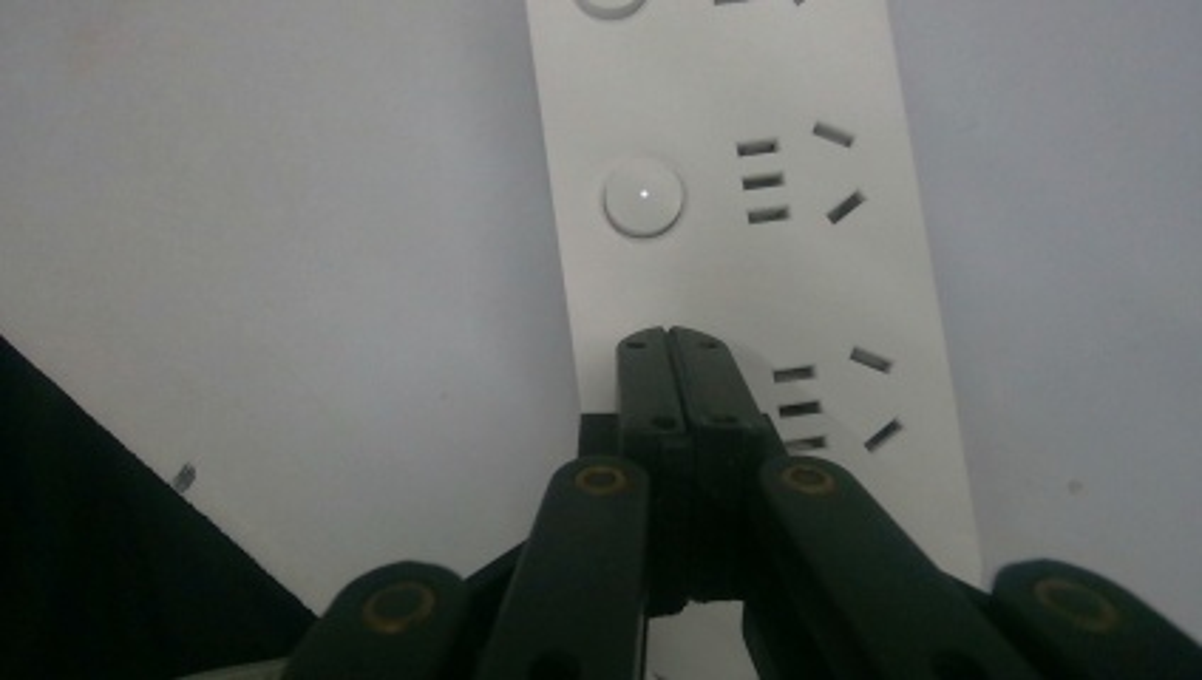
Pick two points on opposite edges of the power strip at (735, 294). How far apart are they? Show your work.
Physical size ≈ 6.5 cm
Endpoints: (571, 321), (927, 263)
Size in pixels = sqrt((927 - 571)^2 + (321 - 263)^2) = 361 px
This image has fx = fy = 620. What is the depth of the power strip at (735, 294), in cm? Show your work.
Distance = focal length * physical size / size in pixels = 620 * 6.5 / 361 = 11.2 cm
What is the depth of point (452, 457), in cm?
14.1
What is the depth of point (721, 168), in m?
0.111
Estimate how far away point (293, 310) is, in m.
0.142
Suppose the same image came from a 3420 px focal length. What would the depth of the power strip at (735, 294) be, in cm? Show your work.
Distance = focal length * physical size / size in pixels = 3420 * 6.5 / 361 = 61.6 cm
